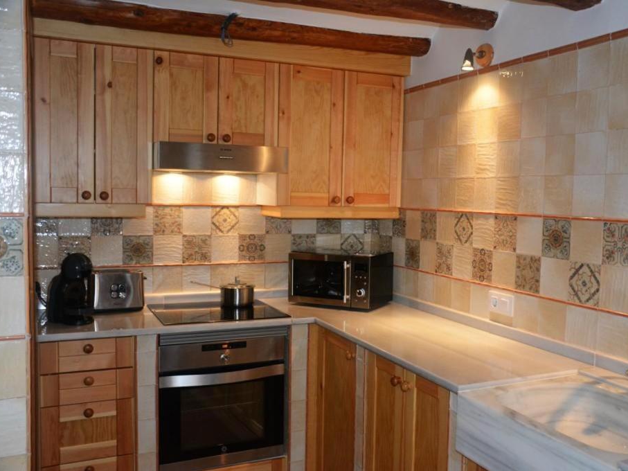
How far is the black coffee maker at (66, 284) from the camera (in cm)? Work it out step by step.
Opposite edges: (71, 252), (70, 325)
True span ≈ 32.4 cm
Apparent span = sqrt((71 - 70)^2 + (325 - 252)^2) = 73 px
Focal length ≈ 640 px
Distance from the camera = focal length * true span / apparent span = 640 * 32.4 / 73 = 284.1 cm
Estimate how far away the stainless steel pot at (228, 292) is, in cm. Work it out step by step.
Opposite edges: (191, 281), (253, 305)
True span ≈ 34.6 cm
Apparent span = sqrt((253 - 191)^2 + (305 - 281)^2) = 66 px
Distance from the camera = focal length * true span / apparent span = 640 * 34.6 / 66 = 335.5 cm
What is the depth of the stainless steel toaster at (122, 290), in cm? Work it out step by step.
Opposite edges: (93, 290), (144, 290)
True span ≈ 24.9 cm
Apparent span = 144 - 93 = 51 px
Distance from the camera = focal length * true span / apparent span = 640 * 24.9 / 51 = 312.5 cm
